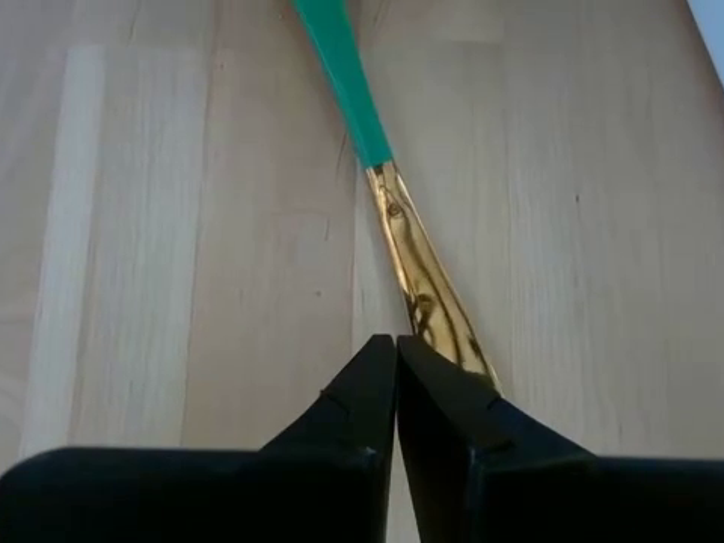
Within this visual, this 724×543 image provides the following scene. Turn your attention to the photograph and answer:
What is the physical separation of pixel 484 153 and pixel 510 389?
7.0 cm

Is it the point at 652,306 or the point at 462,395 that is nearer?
the point at 462,395

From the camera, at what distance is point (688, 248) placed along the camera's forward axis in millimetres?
150

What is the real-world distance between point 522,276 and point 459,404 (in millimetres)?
80

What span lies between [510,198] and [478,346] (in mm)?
45

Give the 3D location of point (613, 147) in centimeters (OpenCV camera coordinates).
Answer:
(7.6, -3.8, 15.3)

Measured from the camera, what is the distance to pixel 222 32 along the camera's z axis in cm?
15.1

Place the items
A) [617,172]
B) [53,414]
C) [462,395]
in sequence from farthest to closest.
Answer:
[617,172] > [53,414] > [462,395]

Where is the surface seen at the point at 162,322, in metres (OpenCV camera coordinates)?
(-0.057, 0.014, 0.136)

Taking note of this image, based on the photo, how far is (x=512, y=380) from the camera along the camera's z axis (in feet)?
0.452

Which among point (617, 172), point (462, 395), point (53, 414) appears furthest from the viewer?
point (617, 172)

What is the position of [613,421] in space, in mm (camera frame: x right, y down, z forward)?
(70, 42, 140)

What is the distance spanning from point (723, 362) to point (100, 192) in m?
0.189

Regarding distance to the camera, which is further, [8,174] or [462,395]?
[8,174]

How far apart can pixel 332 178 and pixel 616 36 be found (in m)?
0.102

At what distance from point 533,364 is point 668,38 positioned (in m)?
0.113

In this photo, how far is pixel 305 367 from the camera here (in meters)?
0.135

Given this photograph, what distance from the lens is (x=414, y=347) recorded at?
99 millimetres

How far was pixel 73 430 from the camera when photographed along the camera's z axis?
130 mm

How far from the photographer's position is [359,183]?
14.4cm

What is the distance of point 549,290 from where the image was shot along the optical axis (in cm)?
14.3

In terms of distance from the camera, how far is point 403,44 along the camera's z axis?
153 millimetres
